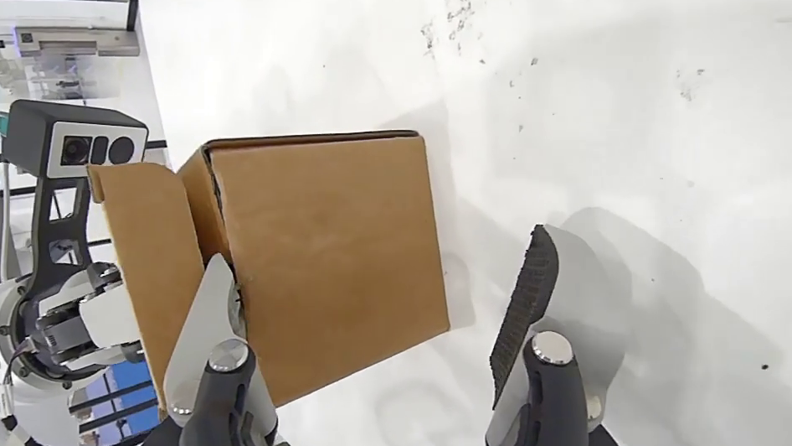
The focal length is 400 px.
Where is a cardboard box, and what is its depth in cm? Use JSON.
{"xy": [323, 227], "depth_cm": 13.2}
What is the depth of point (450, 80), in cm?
14.1
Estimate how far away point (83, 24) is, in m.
2.961
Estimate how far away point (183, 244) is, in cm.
11.7
